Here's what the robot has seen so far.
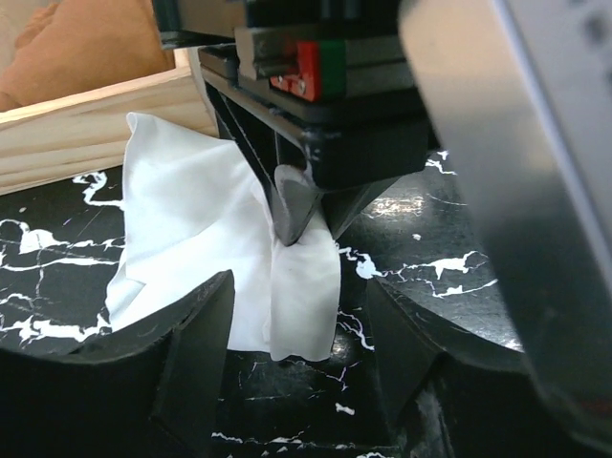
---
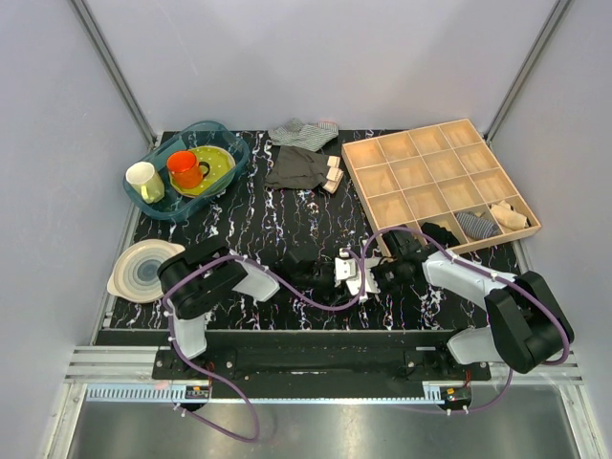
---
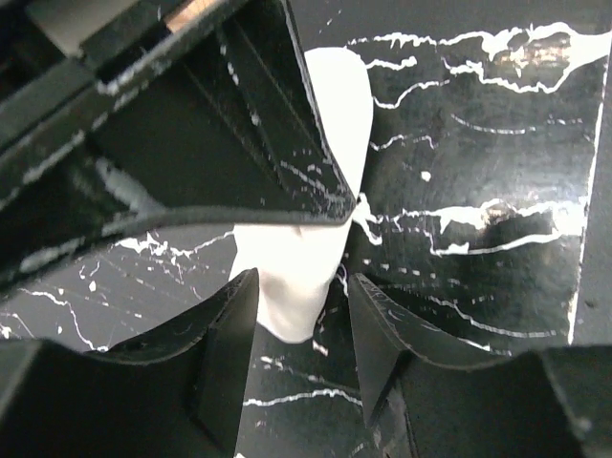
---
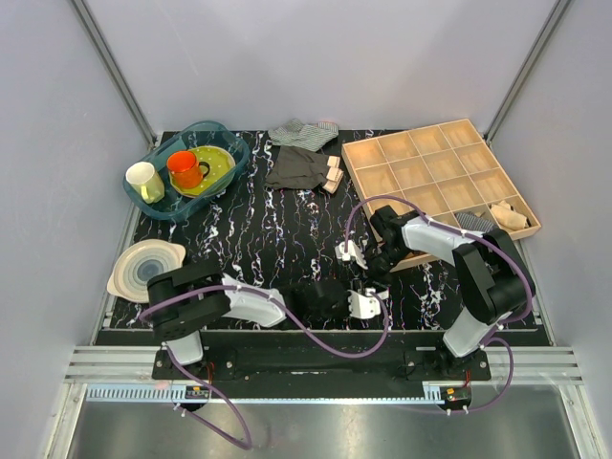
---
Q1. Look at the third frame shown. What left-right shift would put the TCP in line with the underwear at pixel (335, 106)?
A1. Right by 1.3 centimeters.

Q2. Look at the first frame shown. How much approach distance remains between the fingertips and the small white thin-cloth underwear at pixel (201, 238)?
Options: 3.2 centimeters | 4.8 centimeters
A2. 3.2 centimeters

